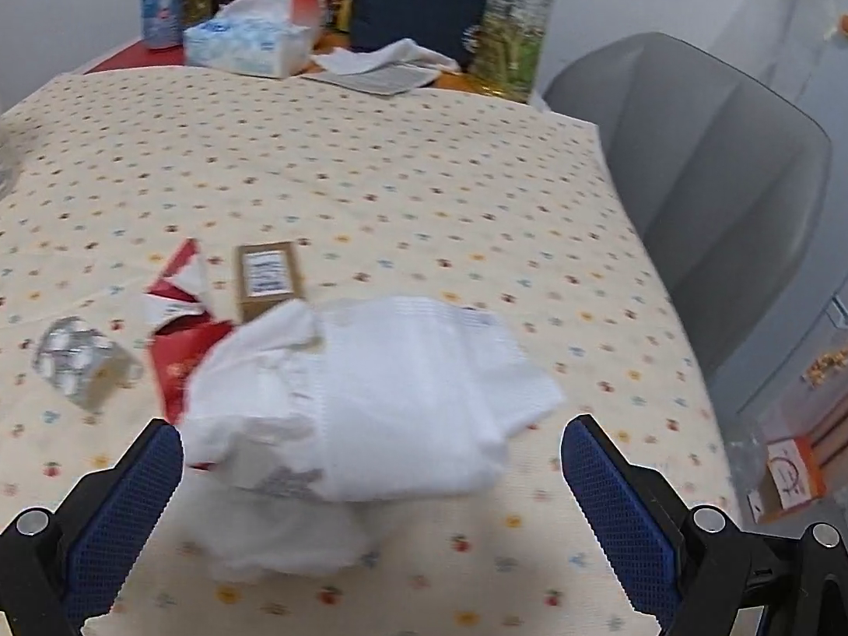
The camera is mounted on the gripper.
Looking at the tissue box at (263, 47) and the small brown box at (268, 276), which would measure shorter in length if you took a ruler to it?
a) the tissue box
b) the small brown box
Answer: b) the small brown box
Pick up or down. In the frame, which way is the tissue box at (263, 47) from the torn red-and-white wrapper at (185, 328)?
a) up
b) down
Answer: a) up
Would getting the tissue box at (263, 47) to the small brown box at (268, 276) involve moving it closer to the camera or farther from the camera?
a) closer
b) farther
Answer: a) closer
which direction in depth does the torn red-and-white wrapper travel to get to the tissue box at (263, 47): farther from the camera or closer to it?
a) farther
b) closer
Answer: a) farther
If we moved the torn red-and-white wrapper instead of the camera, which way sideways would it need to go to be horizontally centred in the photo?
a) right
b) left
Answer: a) right
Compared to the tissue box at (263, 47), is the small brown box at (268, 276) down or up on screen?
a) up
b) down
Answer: b) down
